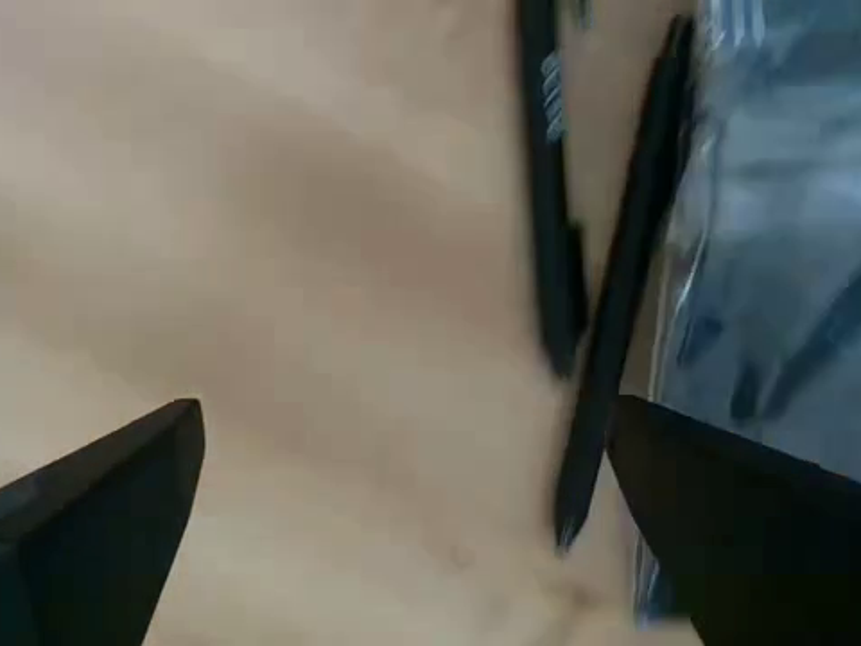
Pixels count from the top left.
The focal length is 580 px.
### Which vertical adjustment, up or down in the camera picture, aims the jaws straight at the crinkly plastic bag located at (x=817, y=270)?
up

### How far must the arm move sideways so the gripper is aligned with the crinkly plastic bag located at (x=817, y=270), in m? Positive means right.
0.11

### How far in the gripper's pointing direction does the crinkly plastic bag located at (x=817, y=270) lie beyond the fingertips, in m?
0.05

